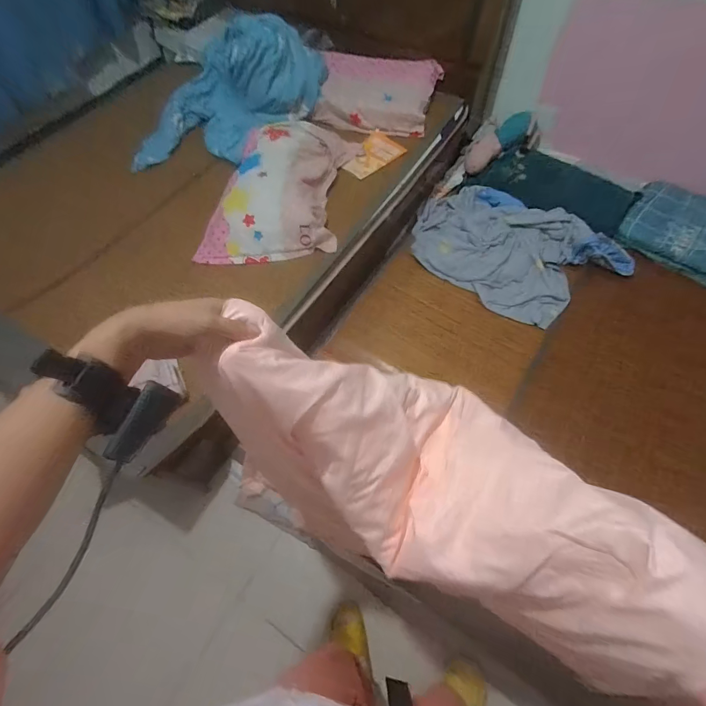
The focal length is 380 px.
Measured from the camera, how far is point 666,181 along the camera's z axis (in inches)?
67.76

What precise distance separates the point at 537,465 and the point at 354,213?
1240 mm

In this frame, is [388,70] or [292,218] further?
[388,70]

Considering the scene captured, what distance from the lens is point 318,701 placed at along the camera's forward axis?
0.412m

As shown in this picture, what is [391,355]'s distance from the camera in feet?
4.985

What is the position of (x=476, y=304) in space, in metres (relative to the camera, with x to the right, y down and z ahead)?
(0.508, -0.200, 1.551)

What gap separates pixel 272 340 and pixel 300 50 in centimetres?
160.2

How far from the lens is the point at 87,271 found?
128.4 cm

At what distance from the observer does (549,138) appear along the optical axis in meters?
1.839

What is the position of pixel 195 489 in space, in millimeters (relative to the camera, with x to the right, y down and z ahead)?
(-527, 455, 1259)

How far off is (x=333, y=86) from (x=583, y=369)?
1553 millimetres

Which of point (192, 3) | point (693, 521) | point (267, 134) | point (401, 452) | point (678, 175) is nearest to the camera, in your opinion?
point (401, 452)

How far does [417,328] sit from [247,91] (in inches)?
45.18

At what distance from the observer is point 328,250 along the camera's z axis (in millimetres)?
1285

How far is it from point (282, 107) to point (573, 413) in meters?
1.678

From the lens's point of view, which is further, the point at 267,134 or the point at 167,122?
the point at 167,122

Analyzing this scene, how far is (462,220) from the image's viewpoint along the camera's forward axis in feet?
5.363

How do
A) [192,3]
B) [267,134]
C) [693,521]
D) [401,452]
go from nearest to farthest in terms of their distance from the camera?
[401,452], [693,521], [267,134], [192,3]

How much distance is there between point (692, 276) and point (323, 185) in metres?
1.463

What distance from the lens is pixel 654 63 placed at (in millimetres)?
1532

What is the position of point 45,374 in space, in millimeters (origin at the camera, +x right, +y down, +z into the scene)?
(-231, 16, 283)

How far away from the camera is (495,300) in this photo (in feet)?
5.011

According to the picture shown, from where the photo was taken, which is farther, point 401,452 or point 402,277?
point 402,277
